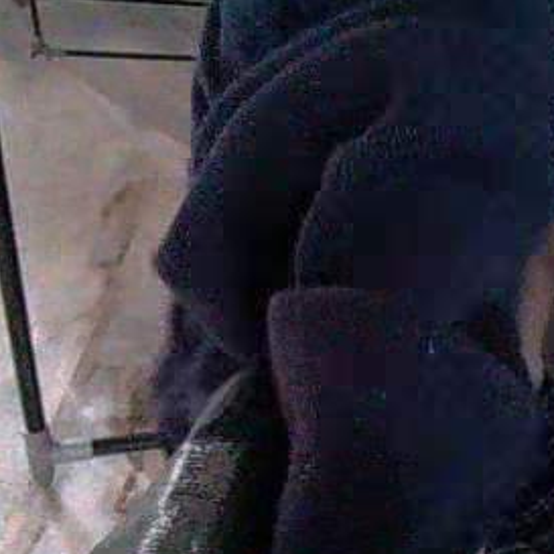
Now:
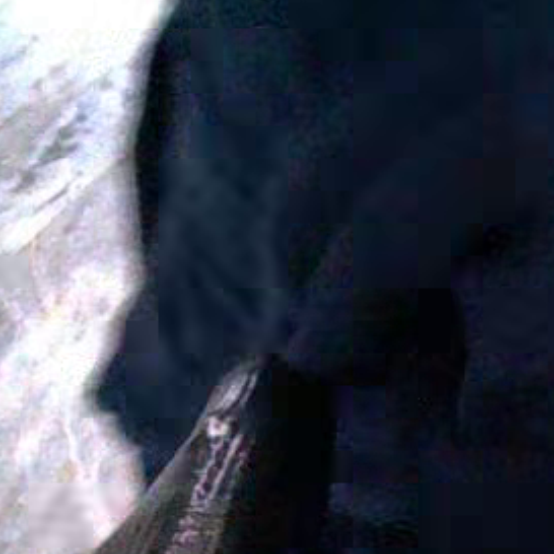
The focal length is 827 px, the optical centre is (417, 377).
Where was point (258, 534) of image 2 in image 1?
on the gripper
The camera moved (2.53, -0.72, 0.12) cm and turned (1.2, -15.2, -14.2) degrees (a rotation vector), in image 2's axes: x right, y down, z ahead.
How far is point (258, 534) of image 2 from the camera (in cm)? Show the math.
In image 1: it moves with the camera, so can't triangulate
Depth ≈ 6.7 cm
